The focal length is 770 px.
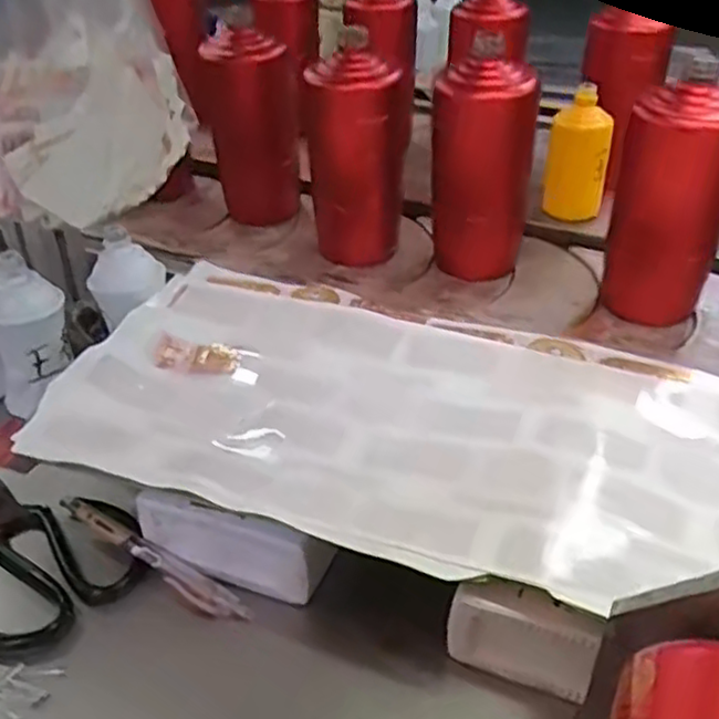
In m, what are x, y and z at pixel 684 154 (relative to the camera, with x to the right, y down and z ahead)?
(0.224, -0.142, 0.530)

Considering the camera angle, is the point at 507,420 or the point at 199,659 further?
the point at 507,420

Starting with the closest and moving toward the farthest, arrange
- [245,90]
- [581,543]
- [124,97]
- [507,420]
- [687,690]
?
[687,690], [581,543], [507,420], [124,97], [245,90]

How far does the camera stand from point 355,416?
0.464 m

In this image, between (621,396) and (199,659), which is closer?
(199,659)

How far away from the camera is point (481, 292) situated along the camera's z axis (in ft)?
2.179

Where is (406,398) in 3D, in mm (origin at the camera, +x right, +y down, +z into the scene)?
(29, 24, 476)

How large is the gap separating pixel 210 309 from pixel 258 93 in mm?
233

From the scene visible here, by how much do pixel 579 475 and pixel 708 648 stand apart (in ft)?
0.551

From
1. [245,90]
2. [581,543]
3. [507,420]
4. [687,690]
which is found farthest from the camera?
[245,90]

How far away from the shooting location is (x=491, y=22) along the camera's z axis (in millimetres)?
796

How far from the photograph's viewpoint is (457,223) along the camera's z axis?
0.650 metres

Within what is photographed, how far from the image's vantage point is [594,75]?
2.495ft

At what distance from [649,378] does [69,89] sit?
0.411 m

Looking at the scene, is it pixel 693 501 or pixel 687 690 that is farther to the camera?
pixel 693 501

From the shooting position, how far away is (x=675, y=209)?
0.550m

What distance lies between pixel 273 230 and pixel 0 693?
0.489 metres

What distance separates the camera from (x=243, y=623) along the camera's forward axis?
1.340 ft

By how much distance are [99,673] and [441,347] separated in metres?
0.283

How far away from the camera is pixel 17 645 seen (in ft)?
1.312

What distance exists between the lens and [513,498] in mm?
400

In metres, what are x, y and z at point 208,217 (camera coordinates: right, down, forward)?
(-0.154, -0.145, 0.781)

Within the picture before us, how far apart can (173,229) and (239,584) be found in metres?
0.438
